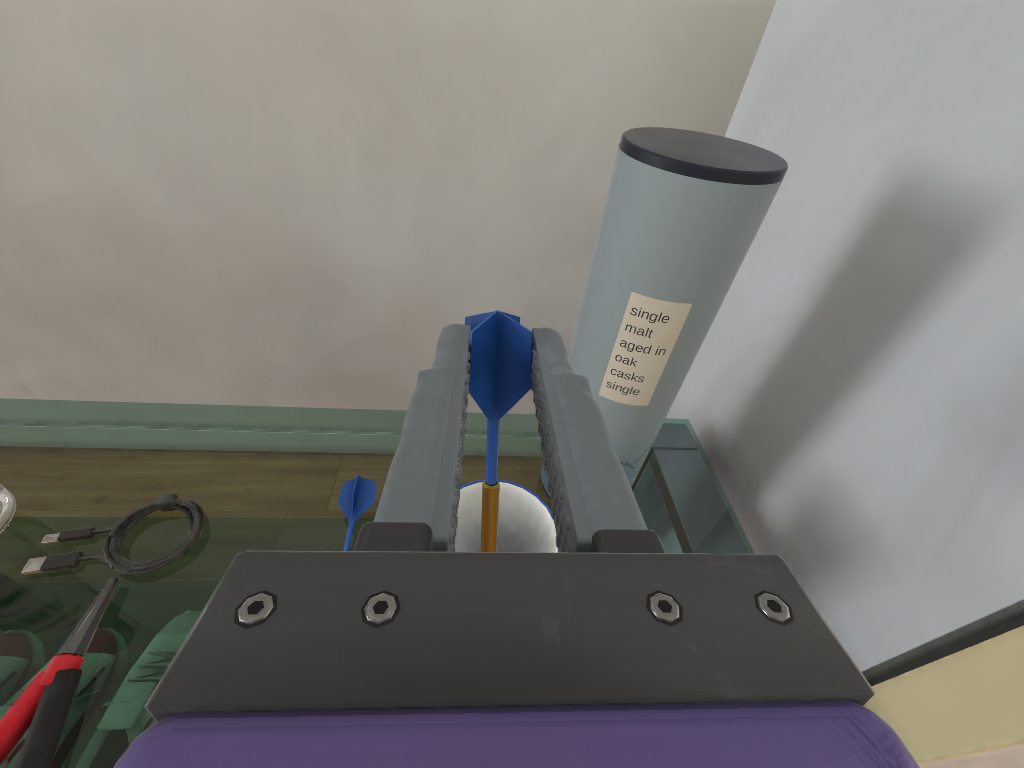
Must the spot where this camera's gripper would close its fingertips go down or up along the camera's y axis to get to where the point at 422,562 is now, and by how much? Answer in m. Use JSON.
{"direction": "down", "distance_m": 0.040}

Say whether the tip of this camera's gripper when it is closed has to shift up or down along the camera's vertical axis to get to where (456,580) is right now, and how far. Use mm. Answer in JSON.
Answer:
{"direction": "down", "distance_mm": 42}

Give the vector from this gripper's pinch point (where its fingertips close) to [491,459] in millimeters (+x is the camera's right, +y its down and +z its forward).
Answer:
(-4, 47, 11)

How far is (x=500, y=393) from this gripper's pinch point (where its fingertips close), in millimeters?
19

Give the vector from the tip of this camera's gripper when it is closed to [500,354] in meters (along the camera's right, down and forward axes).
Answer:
(0.000, 0.004, -0.006)

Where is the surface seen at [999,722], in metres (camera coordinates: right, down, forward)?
(0.297, 0.206, 0.258)

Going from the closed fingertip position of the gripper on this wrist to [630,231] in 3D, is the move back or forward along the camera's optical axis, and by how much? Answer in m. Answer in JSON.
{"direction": "forward", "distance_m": 0.082}

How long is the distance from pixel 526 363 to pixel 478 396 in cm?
2.2

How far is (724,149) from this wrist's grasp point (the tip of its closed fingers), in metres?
0.19

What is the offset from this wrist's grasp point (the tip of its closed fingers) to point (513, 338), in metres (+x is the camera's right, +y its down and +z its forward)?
(0.005, -0.002, -0.012)

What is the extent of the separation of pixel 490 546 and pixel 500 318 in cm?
10.6

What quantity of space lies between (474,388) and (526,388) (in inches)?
0.76

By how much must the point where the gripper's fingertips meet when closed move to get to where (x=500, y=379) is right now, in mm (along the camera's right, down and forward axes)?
(0, 13, -3)

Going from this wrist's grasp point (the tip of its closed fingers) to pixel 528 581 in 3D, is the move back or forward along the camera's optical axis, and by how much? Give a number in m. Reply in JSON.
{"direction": "back", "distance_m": 0.109}

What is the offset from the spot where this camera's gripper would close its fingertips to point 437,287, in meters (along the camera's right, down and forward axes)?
(-0.161, -0.199, 0.774)

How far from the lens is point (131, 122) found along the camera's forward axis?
0.71m

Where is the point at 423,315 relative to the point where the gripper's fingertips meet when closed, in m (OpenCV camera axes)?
(-0.201, -0.144, 0.820)

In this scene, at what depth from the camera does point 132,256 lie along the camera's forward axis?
0.86 meters

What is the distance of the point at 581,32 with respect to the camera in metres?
0.66

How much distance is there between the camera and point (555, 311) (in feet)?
3.28
